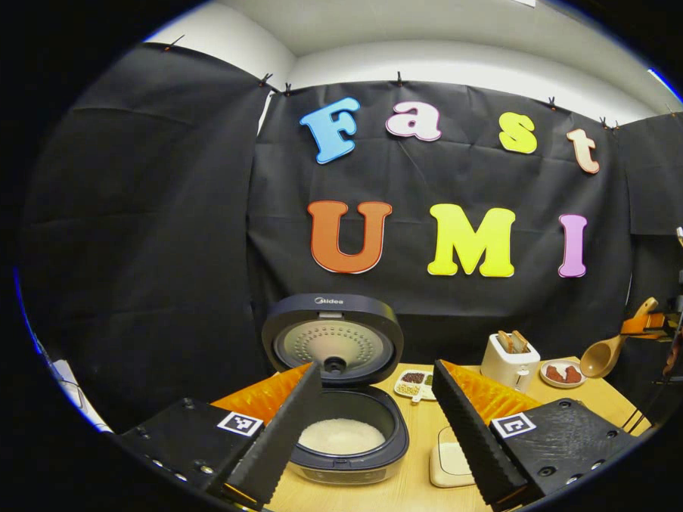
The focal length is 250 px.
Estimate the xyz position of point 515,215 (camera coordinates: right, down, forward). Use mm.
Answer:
(636, -183, 716)

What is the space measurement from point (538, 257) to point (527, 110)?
77.7cm

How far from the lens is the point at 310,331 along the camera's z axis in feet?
1.097

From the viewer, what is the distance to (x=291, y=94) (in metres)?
0.888

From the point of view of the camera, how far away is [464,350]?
76.8cm

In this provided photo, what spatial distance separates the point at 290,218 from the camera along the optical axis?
0.903m

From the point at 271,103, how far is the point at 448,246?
1.077 m

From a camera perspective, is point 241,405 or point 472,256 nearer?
point 241,405

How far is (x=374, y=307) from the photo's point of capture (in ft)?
0.982

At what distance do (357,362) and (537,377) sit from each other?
2.098 ft

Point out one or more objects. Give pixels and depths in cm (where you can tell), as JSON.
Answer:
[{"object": "rice cooker", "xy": [346, 428], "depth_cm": 37.1}, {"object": "plate", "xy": [563, 373], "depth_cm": 43.8}, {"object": "wooden spoon", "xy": [604, 353]}, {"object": "wooden table", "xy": [425, 486]}, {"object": "white toaster", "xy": [510, 361], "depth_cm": 43.5}]

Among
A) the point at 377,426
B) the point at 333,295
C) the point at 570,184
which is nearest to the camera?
the point at 333,295

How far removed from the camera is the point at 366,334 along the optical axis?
33.3cm

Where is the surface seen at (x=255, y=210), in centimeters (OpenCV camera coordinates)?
(-34.7, -20.2, 90.2)

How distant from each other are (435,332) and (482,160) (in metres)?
0.771

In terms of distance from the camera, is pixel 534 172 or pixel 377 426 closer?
pixel 377 426

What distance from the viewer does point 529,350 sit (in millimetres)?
452

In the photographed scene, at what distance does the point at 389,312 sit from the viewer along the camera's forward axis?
1.019 ft
